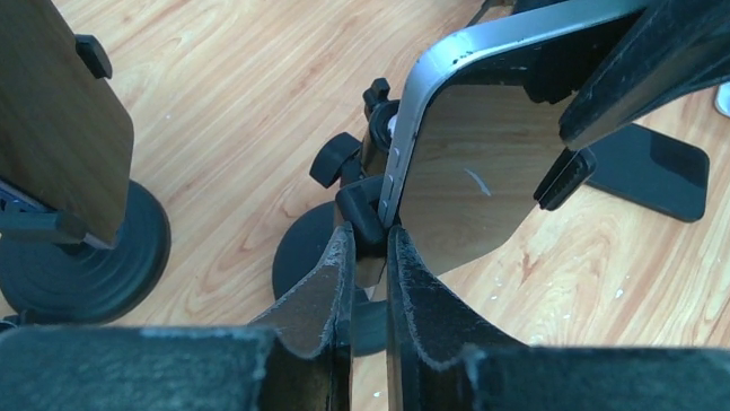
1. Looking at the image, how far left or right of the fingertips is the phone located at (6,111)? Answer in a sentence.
The lateral move that lines the hand up with the phone located at (6,111) is 110 mm to the left.
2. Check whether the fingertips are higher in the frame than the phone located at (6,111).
No.
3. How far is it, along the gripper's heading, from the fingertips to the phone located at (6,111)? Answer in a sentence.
The forward offset of the phone located at (6,111) from the gripper's fingertips along the gripper's pointing direction is 26 mm.
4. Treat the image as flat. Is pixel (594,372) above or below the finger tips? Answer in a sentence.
In the image, pixel (594,372) is below the finger tips.
